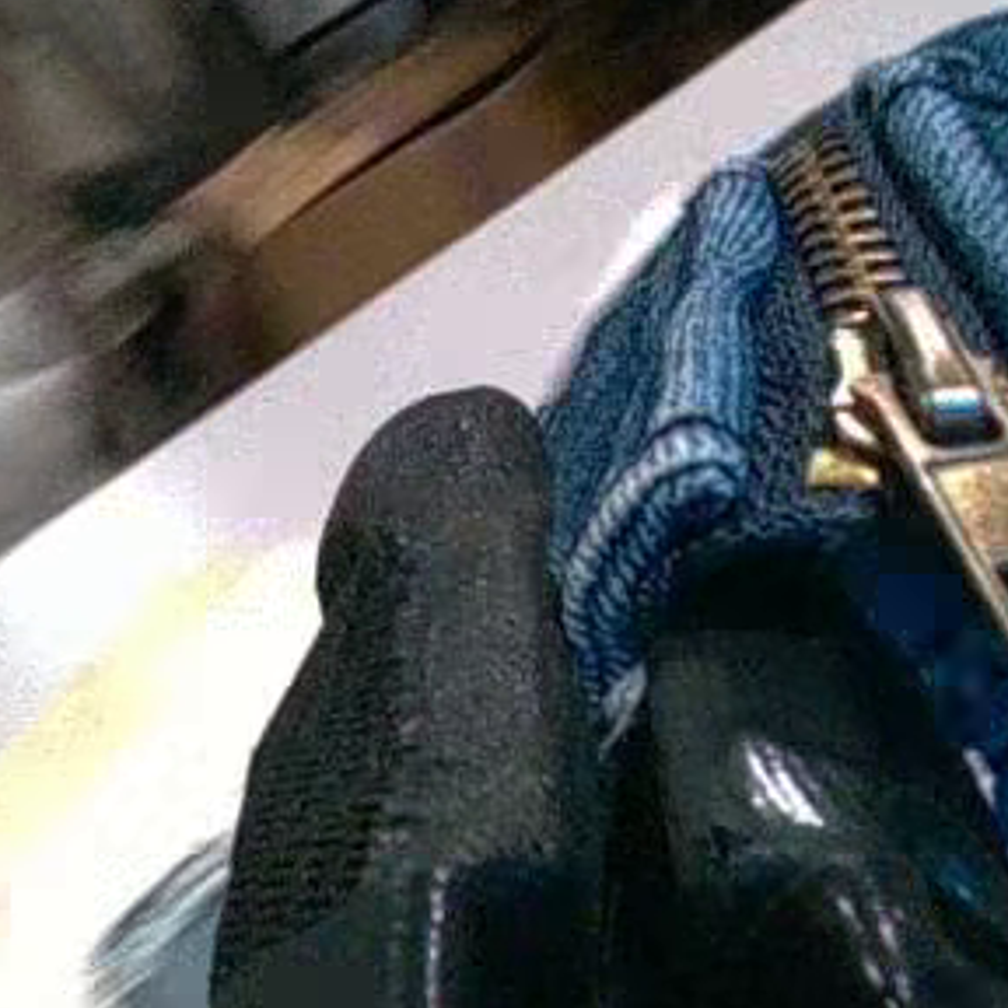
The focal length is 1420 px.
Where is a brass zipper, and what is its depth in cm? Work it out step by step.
Position in the image: (925, 404)
Edge pixels: (830, 489), (1003, 369)
Apparent span = sqrt((1003 - 830)^2 + (489 - 369)^2) = 211 px
Real span: about 1.1 cm
Distance = focal length * real span / apparent span = 1420 * 1.1 / 211 = 7.4 cm
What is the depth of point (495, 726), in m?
0.060
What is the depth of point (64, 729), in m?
0.538
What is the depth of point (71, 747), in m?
0.525
